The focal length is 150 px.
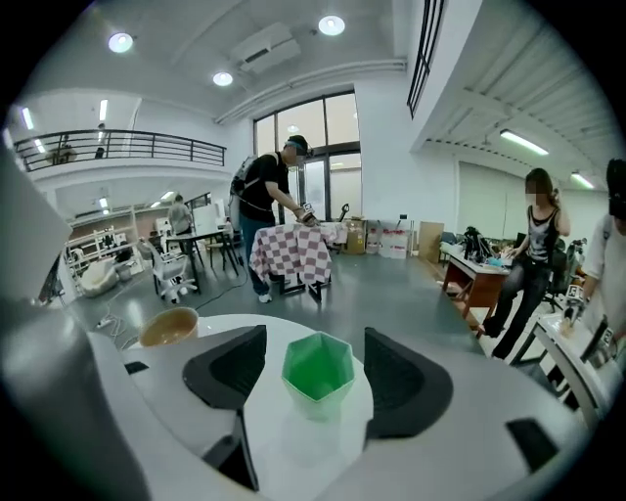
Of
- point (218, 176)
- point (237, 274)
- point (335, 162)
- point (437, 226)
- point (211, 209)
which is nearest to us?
point (237, 274)

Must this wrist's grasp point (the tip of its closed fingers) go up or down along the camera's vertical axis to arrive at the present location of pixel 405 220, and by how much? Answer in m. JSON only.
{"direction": "up", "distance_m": 0.788}

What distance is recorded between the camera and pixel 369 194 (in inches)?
129.14

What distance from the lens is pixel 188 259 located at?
1.497m

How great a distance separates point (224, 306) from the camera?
139.7cm

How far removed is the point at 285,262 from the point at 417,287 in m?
1.657

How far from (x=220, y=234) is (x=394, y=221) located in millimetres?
3215

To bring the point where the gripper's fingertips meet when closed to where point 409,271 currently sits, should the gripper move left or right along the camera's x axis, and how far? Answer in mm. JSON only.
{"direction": "right", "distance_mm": 1557}

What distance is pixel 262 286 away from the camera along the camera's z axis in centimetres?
149.2

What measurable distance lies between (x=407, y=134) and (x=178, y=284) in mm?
5123

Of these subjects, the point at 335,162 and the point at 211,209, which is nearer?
the point at 335,162

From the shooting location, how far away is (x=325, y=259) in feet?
3.953

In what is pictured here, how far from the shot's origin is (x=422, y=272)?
2057mm

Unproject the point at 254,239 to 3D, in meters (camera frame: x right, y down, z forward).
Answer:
(-0.566, -0.156, 1.379)

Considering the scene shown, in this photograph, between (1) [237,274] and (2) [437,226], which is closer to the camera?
(1) [237,274]

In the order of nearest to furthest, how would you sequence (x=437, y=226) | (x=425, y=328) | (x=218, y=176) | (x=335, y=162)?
(x=425, y=328) < (x=437, y=226) < (x=335, y=162) < (x=218, y=176)

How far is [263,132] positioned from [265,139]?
0.967 ft

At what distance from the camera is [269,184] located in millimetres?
1130

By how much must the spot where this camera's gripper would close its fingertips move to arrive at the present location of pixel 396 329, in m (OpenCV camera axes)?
(0.696, 0.557, 0.944)

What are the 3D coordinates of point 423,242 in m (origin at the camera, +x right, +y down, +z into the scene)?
(2.543, -0.303, 2.952)

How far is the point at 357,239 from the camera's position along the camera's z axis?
9.908 feet

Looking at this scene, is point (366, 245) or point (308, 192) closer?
point (366, 245)

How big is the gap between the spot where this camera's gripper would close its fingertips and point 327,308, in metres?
1.364

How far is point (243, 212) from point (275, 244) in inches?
17.94

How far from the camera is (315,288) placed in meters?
1.696

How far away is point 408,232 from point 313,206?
2530 millimetres

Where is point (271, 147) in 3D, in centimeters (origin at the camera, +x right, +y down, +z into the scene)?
(-130.7, -340.1, 395.6)
